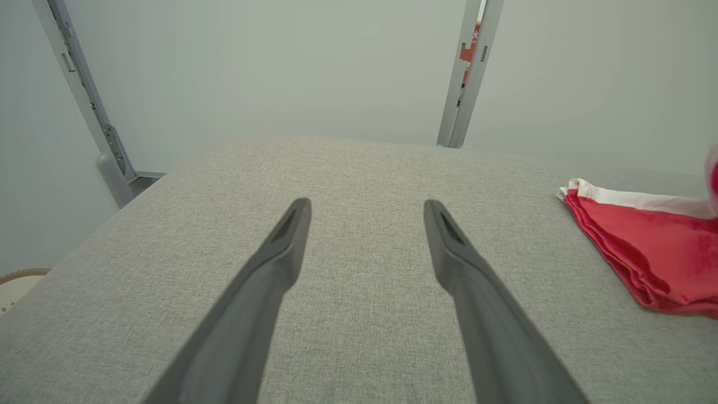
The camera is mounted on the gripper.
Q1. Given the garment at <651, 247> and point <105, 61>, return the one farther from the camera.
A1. Point <105, 61>.

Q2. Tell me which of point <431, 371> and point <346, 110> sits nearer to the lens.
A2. Point <431, 371>.

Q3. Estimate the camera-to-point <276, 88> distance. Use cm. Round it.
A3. 72 cm.

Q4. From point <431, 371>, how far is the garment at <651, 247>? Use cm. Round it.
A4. 25 cm.

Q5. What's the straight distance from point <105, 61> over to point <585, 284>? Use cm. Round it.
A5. 108 cm.

